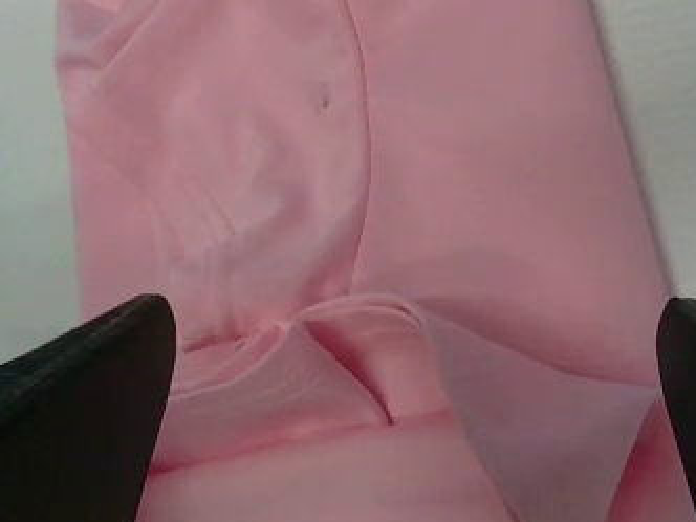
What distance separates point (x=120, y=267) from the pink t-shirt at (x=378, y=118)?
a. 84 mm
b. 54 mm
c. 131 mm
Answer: c
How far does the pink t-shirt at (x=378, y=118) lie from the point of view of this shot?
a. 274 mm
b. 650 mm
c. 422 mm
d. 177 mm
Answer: a
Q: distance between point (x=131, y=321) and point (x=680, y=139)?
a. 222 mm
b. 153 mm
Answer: b
